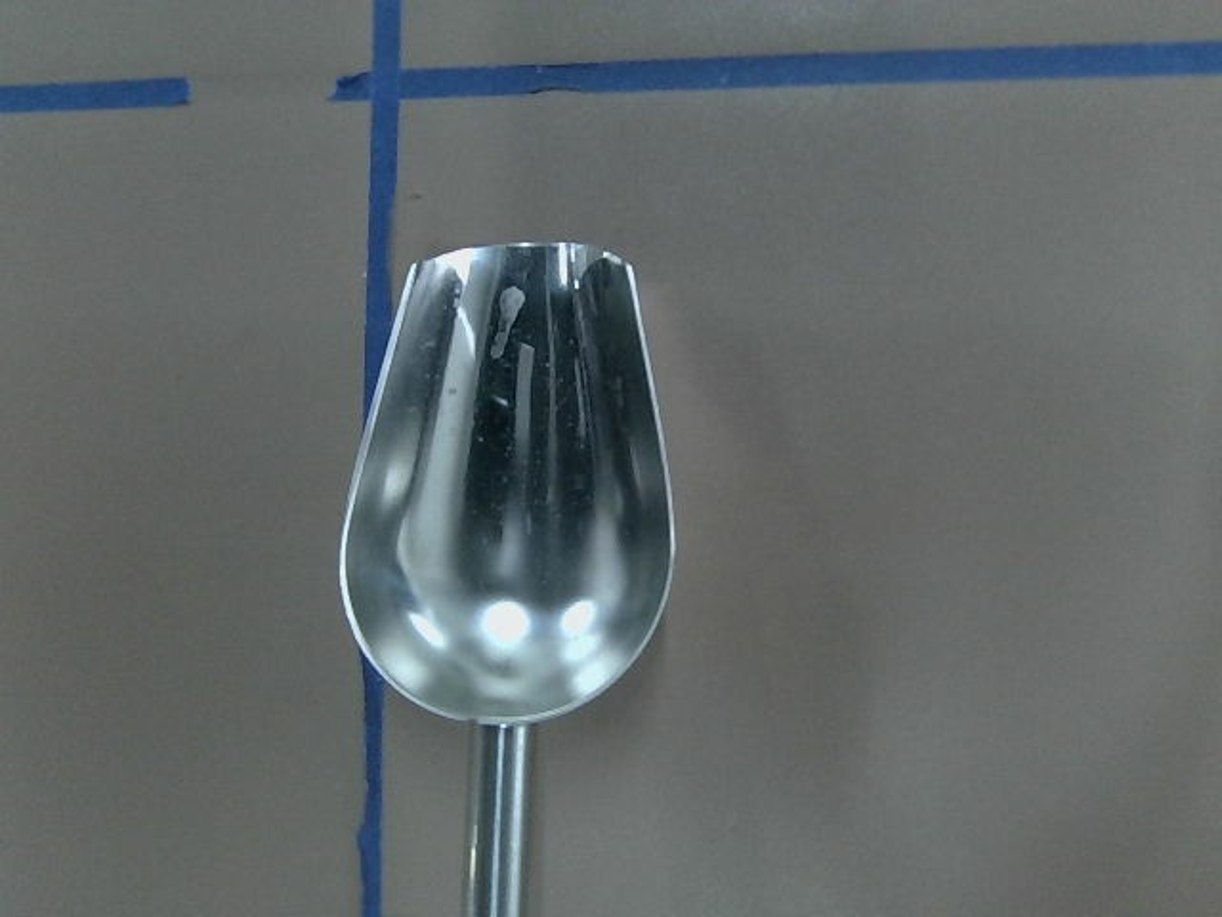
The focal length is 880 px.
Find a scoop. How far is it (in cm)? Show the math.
Pixel: (506, 553)
Edges: (342, 579), (669, 579)
Apparent size = 669 - 342 = 327 px
Actual size ≈ 10.3 cm
Depth = focal length · actual size / apparent size = 880 · 10.3 / 327 = 27.7 cm
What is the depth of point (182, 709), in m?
0.315
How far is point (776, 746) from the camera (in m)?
0.287
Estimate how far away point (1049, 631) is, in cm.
27.4
